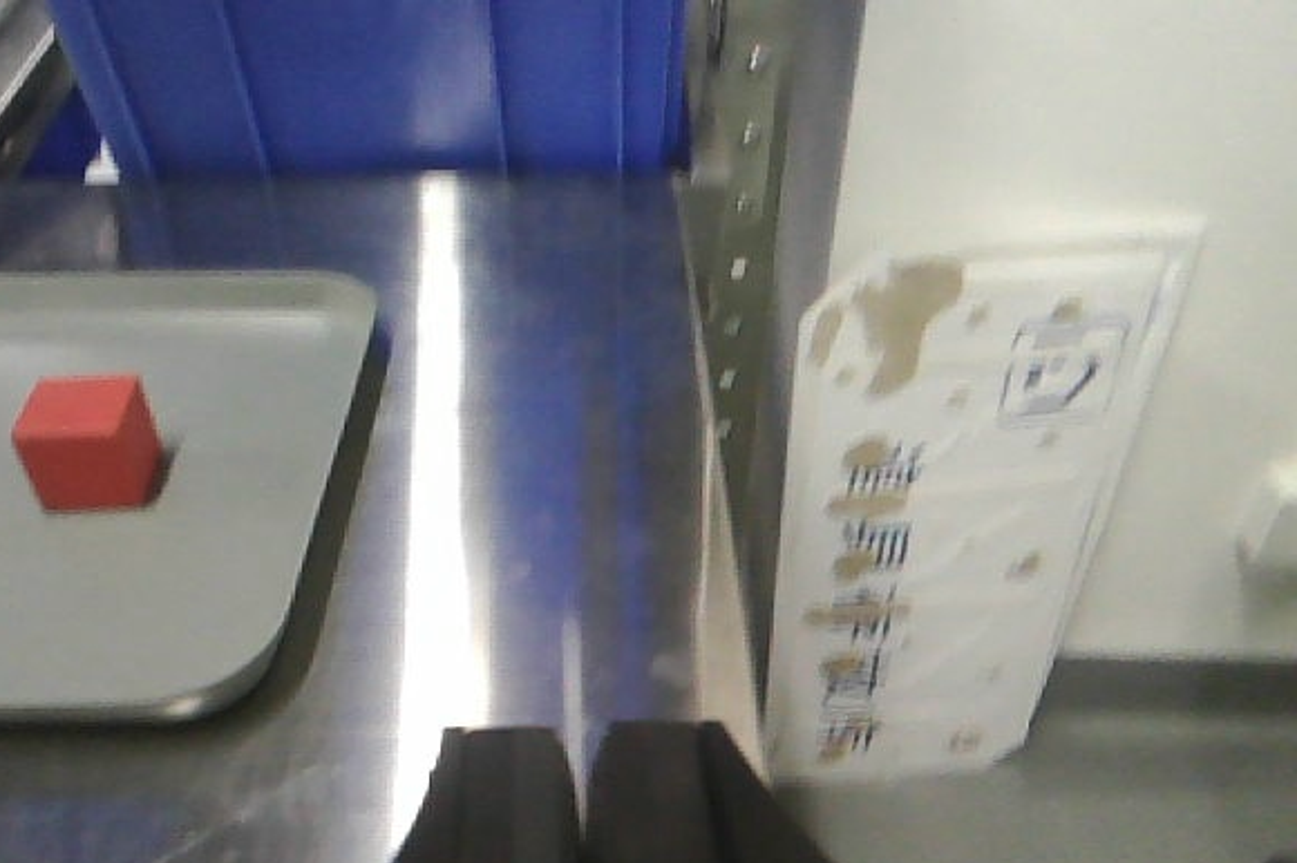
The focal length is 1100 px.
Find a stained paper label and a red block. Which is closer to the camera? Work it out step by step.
Stained paper label: at (951, 515), depth ≈ 95.6 cm
Red block: at (86, 439), depth ≈ 36.9 cm
Compare the depths: 36.9 < 95.6
Closer to the camera: red block
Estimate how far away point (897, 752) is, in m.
1.111
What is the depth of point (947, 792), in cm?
111.1
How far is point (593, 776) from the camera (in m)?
0.102
